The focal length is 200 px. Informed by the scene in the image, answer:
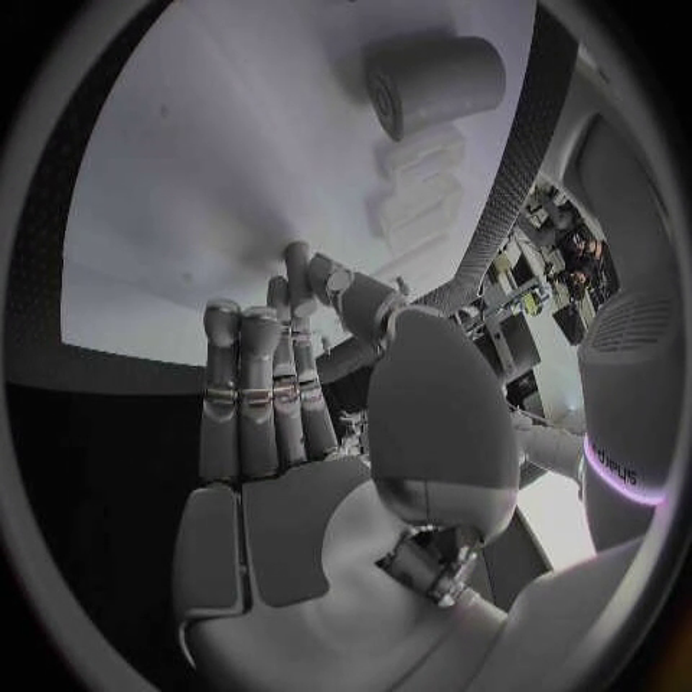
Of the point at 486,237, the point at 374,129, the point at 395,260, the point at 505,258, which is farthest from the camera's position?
the point at 505,258

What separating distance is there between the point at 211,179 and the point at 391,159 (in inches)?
3.99

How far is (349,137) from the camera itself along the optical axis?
0.079 metres

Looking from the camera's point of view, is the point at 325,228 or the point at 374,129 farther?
the point at 325,228

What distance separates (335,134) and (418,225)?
11.4 cm

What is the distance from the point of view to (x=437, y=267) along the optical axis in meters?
0.258

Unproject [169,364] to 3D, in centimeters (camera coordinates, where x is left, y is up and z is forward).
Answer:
(20.7, -1.8, 17.8)

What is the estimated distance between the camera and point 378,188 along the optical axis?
0.114m

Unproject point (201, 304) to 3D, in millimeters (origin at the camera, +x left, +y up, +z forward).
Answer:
(110, 26, 128)

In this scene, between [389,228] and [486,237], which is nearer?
[389,228]

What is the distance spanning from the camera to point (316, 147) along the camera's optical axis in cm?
7.8

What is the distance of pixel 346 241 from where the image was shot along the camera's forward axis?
149 millimetres

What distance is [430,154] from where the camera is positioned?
95mm

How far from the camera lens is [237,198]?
80mm

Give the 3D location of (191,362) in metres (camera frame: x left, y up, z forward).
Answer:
(0.186, -0.017, 0.196)

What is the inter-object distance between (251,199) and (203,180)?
2.7cm

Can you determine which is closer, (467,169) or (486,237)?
(467,169)

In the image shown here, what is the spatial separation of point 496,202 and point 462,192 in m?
0.099

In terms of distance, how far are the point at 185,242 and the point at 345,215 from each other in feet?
0.341

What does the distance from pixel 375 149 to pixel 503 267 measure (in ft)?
5.033

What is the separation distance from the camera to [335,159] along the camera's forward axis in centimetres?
8.7

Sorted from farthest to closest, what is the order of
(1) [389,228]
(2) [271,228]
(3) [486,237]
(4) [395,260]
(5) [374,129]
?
1. (3) [486,237]
2. (4) [395,260]
3. (1) [389,228]
4. (2) [271,228]
5. (5) [374,129]

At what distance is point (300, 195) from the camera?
9.8 cm
